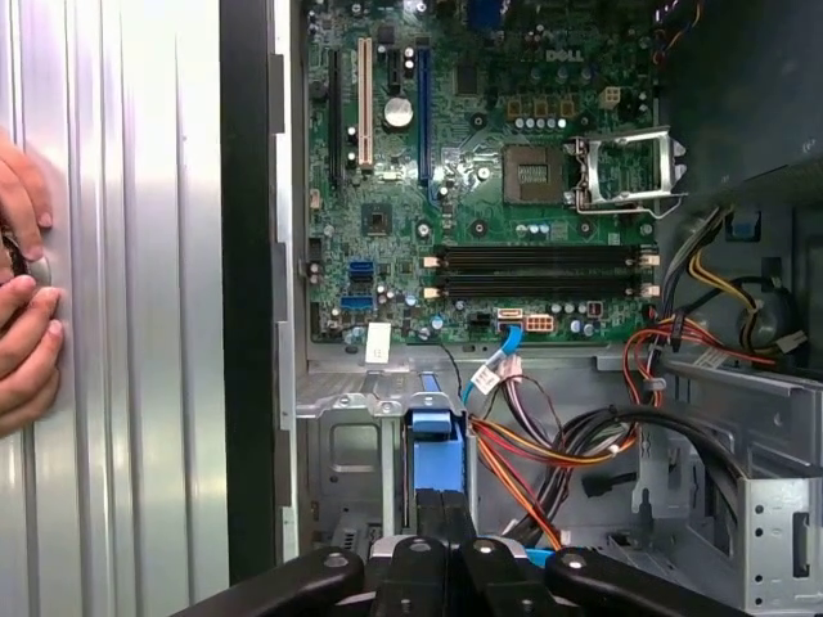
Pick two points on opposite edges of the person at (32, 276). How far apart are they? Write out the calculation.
True size ≈ 18.9 cm
Edge pixels: (32, 158), (32, 422)
Size in the image = 422 − 158 = 264 px
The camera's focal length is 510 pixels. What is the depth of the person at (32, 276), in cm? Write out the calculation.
Depth = focal length × true size / size in the image = 510 × 18.9 / 264 = 36.5 cm
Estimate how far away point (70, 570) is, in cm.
37.8
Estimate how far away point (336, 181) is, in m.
0.355
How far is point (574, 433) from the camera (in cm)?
33.0
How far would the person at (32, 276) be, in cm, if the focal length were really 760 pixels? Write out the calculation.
Depth = focal length × true size / size in the image = 760 × 18.9 / 264 = 54.4 cm
